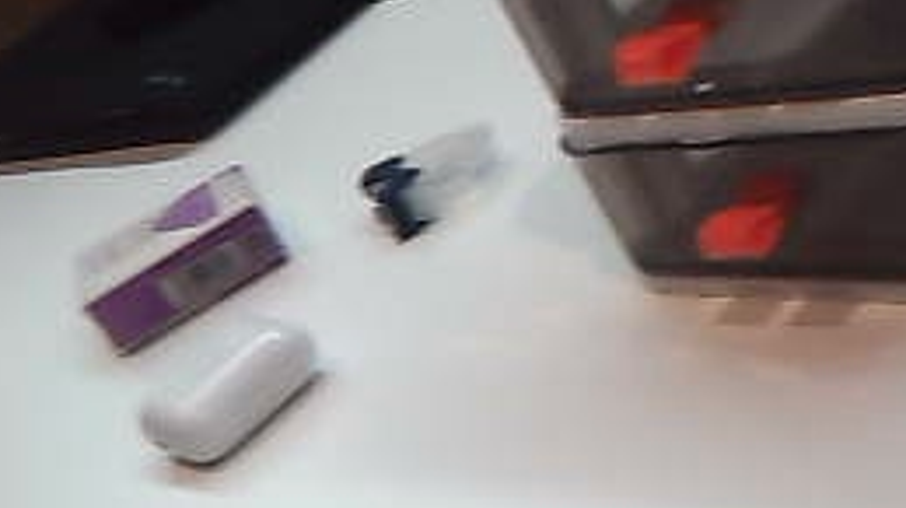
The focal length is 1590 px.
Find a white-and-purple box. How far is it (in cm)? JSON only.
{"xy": [155, 275], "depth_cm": 57.2}
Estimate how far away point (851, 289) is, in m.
0.397
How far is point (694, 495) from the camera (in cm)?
35.8
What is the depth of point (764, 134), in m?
0.371
